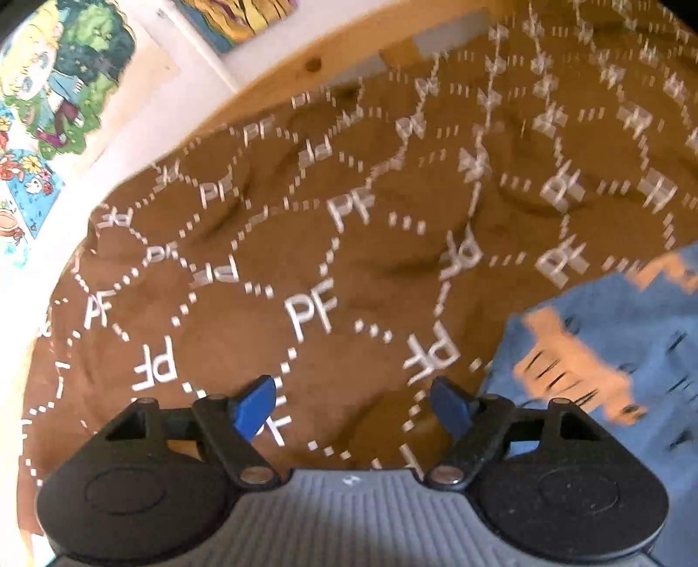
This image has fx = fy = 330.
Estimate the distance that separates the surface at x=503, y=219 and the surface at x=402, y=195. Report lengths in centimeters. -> Approx. 7.2 centimetres
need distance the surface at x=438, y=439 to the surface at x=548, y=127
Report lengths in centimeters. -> Approx. 24.2 centimetres
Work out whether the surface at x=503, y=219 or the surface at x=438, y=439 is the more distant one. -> The surface at x=503, y=219
